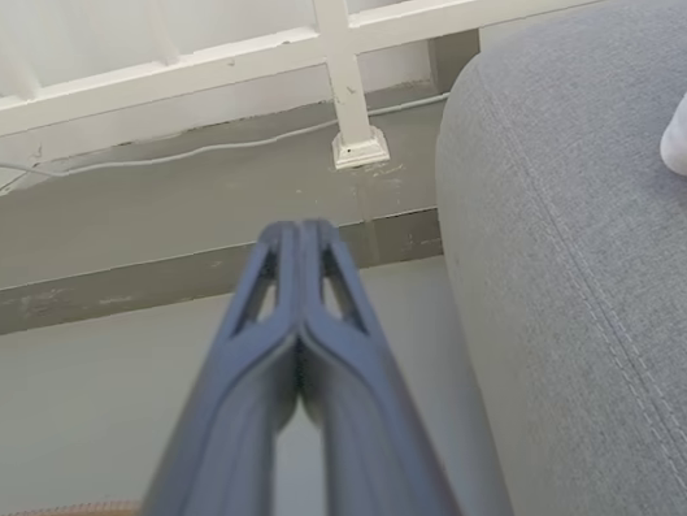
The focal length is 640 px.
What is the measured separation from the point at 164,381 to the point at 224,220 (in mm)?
205

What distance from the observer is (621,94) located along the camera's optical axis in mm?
353

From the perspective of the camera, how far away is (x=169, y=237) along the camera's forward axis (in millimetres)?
772

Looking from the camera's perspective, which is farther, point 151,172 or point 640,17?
point 151,172

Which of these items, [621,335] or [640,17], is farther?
[640,17]

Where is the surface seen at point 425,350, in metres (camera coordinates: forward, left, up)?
(0.666, -0.081, -0.091)

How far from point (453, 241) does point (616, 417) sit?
9.32 inches

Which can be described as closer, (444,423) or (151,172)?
(444,423)

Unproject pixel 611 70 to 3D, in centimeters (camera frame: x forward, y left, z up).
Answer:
(37.2, -15.3, 10.8)

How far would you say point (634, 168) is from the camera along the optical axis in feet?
1.027

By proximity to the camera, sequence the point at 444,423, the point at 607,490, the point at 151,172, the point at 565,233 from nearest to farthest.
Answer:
the point at 607,490, the point at 565,233, the point at 444,423, the point at 151,172

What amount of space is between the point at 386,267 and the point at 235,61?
0.982 feet

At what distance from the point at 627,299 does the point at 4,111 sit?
73.9 cm

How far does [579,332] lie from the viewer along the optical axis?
28.9cm

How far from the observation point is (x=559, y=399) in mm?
295

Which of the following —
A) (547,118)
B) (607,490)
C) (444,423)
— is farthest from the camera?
(444,423)

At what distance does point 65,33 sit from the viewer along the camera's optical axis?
92.2 cm

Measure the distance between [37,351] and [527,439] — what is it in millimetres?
636

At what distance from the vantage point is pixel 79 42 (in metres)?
0.935

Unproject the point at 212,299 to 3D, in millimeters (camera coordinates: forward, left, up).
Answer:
(775, 160, -51)

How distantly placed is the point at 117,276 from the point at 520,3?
563mm

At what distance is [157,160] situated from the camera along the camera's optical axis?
0.910 metres

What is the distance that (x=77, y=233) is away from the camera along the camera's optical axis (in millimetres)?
821
